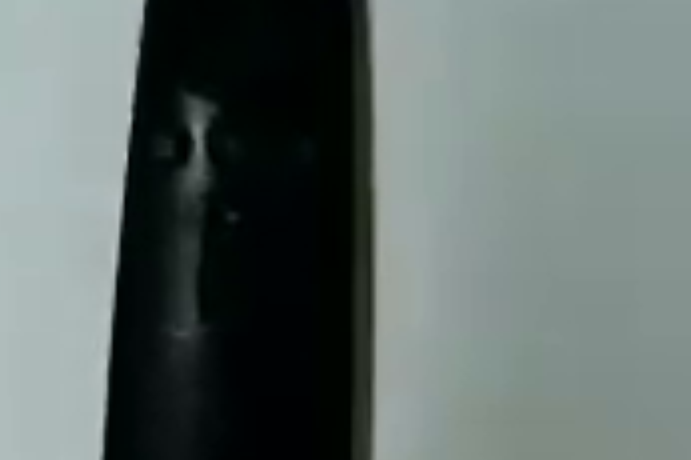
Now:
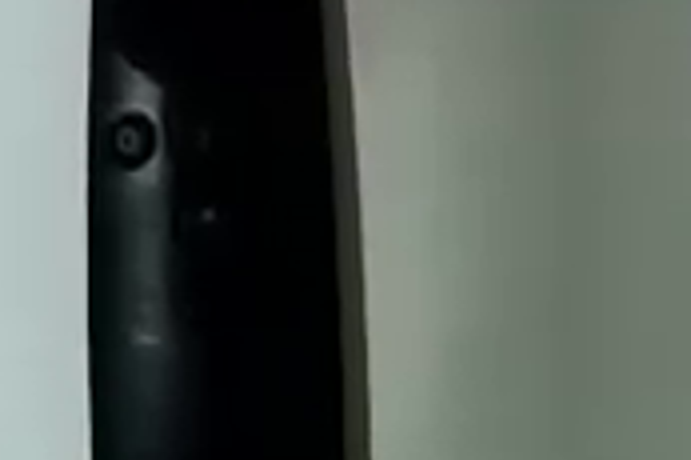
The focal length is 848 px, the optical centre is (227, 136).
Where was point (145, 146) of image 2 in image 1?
moved
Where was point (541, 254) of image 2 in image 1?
out of view
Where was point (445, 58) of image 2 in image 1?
out of view
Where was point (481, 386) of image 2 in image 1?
out of view
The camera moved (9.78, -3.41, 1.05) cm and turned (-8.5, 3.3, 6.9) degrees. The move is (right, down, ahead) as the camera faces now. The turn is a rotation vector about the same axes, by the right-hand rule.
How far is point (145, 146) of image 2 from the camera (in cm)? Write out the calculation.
Same point in image 1: it moved, so can't triangulate
Estimated depth ≈ 13.1 cm
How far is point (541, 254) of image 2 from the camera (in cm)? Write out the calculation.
Same point in image 1: out of view, so can't triangulate
Estimated depth ≈ 13.4 cm
